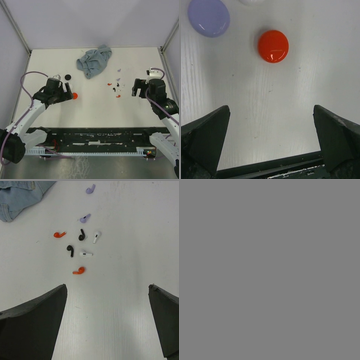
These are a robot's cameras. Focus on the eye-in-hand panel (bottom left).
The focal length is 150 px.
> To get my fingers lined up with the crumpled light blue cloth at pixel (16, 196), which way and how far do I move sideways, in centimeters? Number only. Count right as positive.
-23.9
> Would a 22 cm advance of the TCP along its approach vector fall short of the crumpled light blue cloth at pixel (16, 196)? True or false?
True.
